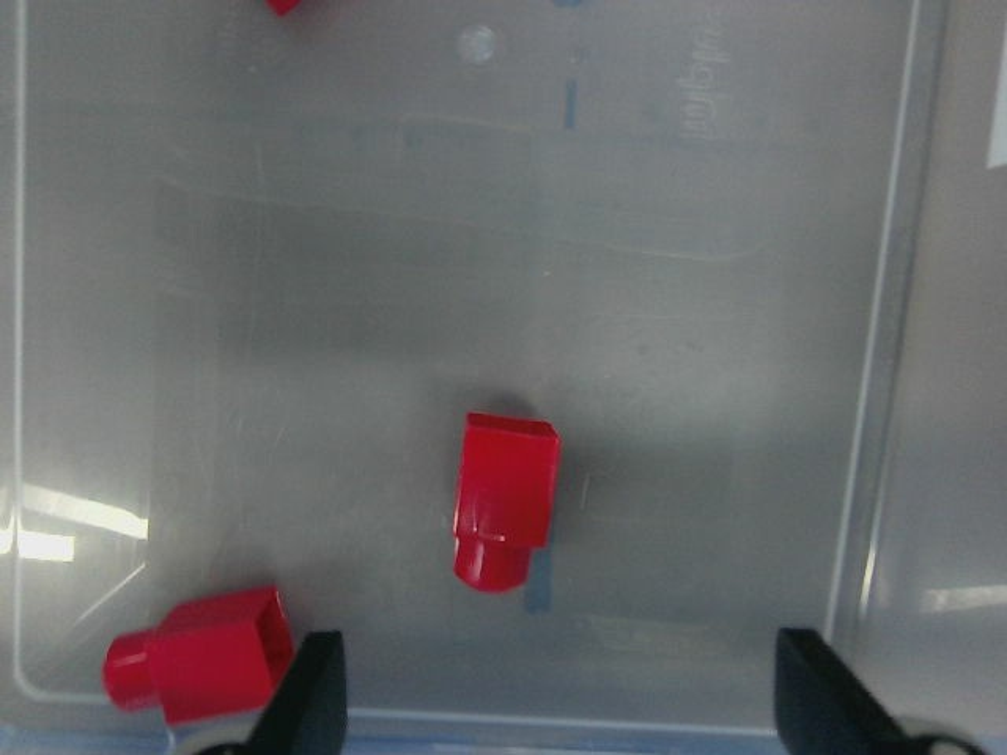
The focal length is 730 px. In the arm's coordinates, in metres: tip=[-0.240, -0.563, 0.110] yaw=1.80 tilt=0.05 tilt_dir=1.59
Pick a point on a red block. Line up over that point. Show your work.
Red block: at (509, 455)
Going straight down, the gripper lands at: (534, 530)
Offset right in the picture ≈ -0.007 m
Offset up in the picture ≈ 0.025 m
Picture right, in the arm's axes = (cos(yaw), sin(yaw)) = (cos(1.80), sin(1.80)) = (-0.227, 0.974)
Picture up, in the arm's axes = (-sin(yaw), cos(yaw)) = (-0.974, -0.227)
Move = offset right * picture right + offset up * picture up = -0.007 * (-0.227, 0.974) + 0.025 * (-0.974, -0.227) = (-0.023, -0.012) m
Target = tip + move = (-0.240, -0.563) + (-0.023, -0.012) = (-0.263, -0.575) m
Length of the move = sqrt((-0.023)^2 + (-0.012)^2) = 0.026 m
Lined up before moving (within 0.02 m)? 0.026 >= 0.02, so no
